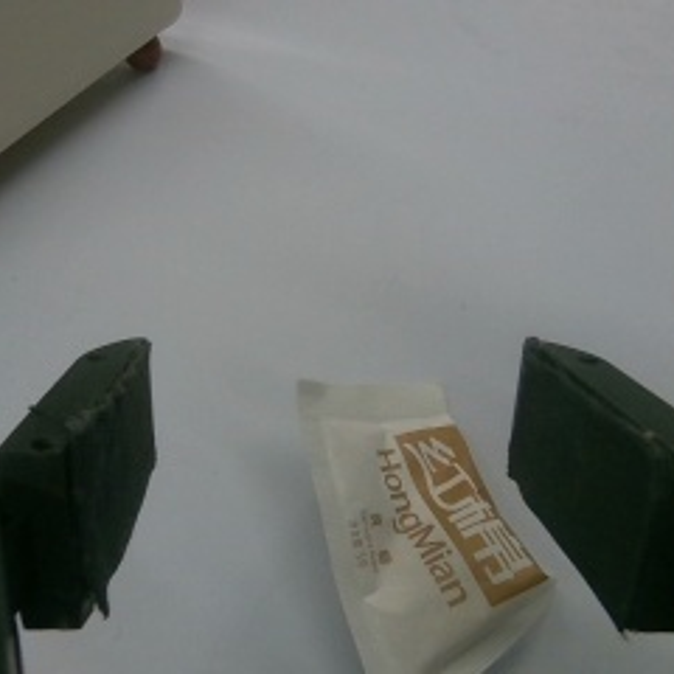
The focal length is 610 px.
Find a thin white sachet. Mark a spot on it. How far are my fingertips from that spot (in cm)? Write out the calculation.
Where the fingertips would meet: pixel (325, 372), depth: about 11.2 cm
Thin white sachet: pixel (442, 579), depth: about 12.0 cm
Ahead = object depth - fingertip depth = 12.0 - 11.2 = 0.8 cm
Right of the fingertips: about 2.4 cm
Down from the fingertips: about 4.2 cm
Total distance = sqrt(ahead^2 + right^2 + down^2) = sqrt(0.8^2 + 2.4^2 + 4.2^2) = 4.9 cm
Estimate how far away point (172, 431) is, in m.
0.162
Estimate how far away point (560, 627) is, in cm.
12.7
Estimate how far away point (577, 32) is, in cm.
25.6
